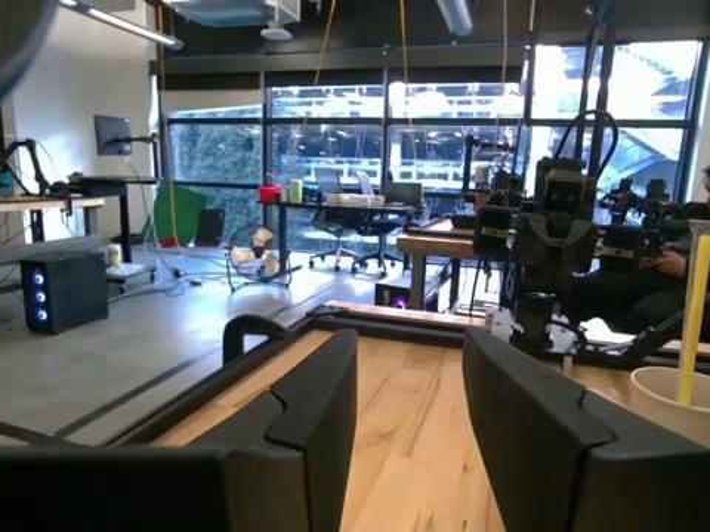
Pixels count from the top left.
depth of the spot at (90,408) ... 2.33 m
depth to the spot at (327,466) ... 0.07 m
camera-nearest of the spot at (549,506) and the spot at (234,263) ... the spot at (549,506)
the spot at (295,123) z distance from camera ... 5.14 m
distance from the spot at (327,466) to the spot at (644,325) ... 2.37 m
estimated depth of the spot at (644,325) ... 2.06 m
